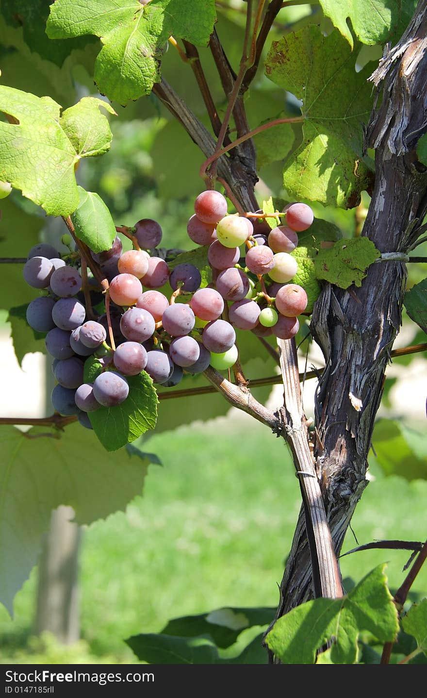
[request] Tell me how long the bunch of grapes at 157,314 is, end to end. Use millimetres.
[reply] 159 millimeters
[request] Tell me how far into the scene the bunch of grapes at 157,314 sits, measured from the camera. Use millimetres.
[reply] 531 millimeters
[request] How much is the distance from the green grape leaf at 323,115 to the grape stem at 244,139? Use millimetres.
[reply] 56 millimeters
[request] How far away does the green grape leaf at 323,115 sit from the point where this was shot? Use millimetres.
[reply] 581 millimeters
